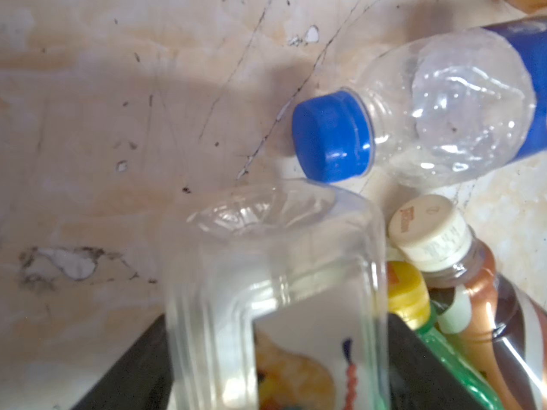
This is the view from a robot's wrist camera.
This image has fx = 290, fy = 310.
**A hand reaching in from which edge of the photo is less likely to knock the yellow cap at [408, 299], right or left?**
left

**Which of the yellow cap at [408, 299] or the blue cap at [331, 126] would a wiper moving downward from the image's top border reach sooner?**
the blue cap

